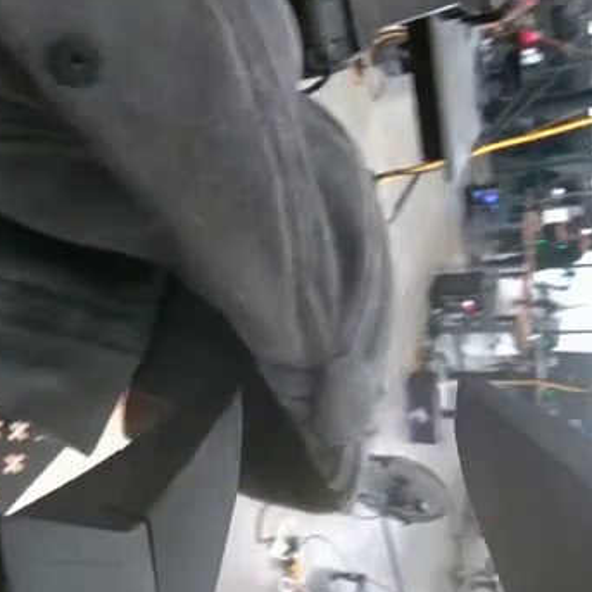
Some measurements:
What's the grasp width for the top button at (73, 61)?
1.0 cm
